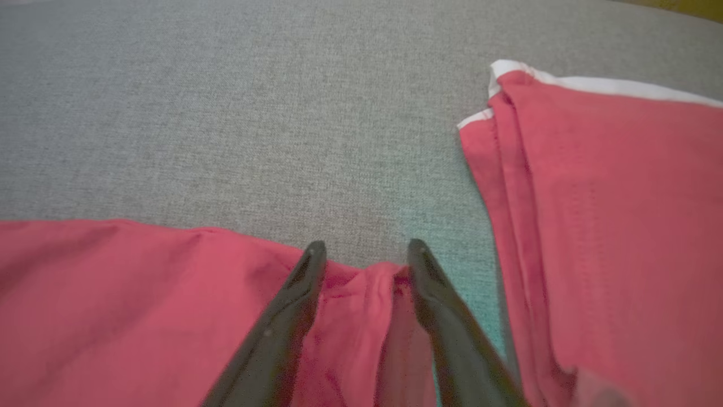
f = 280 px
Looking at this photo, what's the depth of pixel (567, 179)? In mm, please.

roughly 105 mm

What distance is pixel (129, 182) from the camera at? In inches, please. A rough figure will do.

roughly 5 in

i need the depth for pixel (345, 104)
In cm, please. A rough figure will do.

roughly 14 cm

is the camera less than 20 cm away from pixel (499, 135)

yes

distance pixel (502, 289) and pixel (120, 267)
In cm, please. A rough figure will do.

roughly 15 cm

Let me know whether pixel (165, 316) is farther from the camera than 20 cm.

no

